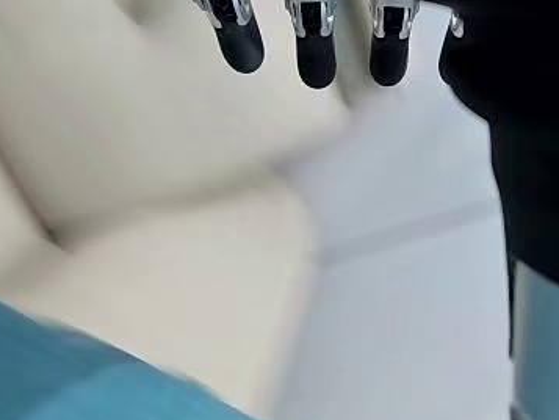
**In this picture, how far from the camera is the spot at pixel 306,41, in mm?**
It's roughly 191 mm from the lens.

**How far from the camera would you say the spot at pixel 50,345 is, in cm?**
Close to 8.7 cm.

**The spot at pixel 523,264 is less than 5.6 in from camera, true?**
yes

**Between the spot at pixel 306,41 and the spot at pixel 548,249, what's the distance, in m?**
Around 0.151 m, point to point.

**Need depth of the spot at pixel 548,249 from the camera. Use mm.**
60 mm.

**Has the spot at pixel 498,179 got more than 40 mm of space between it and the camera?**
yes

